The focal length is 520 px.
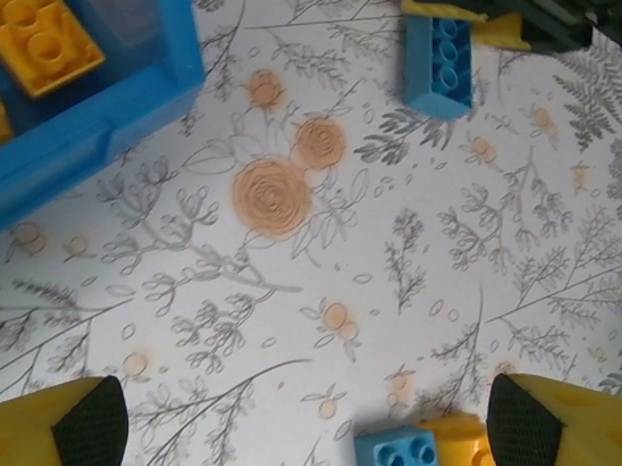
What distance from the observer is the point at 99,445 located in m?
0.08

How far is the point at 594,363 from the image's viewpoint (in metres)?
0.31

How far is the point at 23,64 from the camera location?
0.19 metres

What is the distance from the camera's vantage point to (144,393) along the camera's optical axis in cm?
21.3

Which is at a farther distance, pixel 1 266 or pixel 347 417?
pixel 347 417

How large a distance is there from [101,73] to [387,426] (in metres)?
0.21

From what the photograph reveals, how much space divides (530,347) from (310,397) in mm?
135

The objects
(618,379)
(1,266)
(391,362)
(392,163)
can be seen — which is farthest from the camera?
(618,379)

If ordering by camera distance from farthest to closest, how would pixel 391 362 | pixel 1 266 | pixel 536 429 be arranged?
pixel 391 362 → pixel 1 266 → pixel 536 429

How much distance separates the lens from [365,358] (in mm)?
254

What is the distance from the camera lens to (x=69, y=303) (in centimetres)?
20.7

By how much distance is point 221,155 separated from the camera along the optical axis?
9.60 inches

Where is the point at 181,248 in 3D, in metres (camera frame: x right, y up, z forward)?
(-0.058, -0.007, 0.229)

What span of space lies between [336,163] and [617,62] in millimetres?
250

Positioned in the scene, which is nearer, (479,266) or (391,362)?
(391,362)

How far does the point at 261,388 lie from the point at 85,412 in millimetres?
160

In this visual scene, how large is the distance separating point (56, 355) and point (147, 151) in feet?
0.31

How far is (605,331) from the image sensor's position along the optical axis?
319 millimetres

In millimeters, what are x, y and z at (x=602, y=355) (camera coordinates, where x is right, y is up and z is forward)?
(175, -73, 315)

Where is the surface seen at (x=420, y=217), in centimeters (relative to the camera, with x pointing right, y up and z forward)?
(5.9, 0.9, 28.1)

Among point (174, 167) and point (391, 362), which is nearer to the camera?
point (174, 167)

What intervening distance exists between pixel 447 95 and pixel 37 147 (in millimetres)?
202

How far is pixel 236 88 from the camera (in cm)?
25.3
